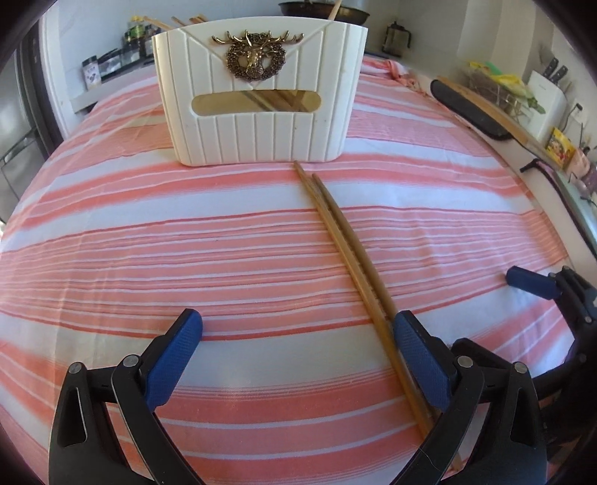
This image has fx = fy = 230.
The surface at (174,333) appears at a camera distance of 83 millimetres.
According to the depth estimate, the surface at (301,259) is 135 millimetres from the camera.
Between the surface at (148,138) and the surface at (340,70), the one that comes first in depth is the surface at (340,70).
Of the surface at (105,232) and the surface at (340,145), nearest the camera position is the surface at (105,232).
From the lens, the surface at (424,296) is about 126 millimetres away.
